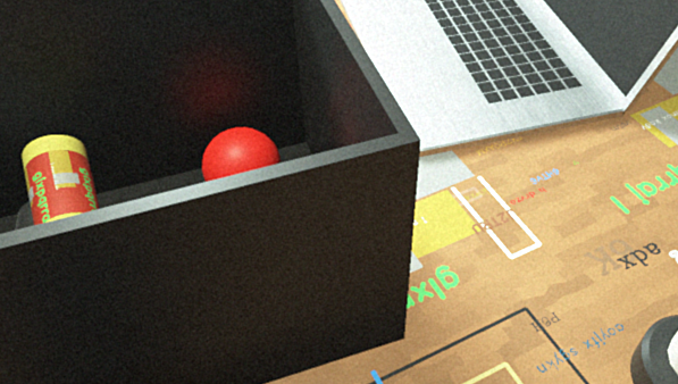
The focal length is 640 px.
The camera depth at the laptop near x=532, y=31 is 78.6 centimetres.
The distance between the camera and the point at x=301, y=150 comes out to 67.0 centimetres.
The z-distance from the camera to the point at x=117, y=49 is 53.7 centimetres.
The straight-line distance between the point at x=572, y=101 and the laptop near x=532, y=31 is 13.6 centimetres.
The depth of the point at x=572, y=101 is 69.4 centimetres.
The range from the camera to the point at x=331, y=165 is 34.8 centimetres.
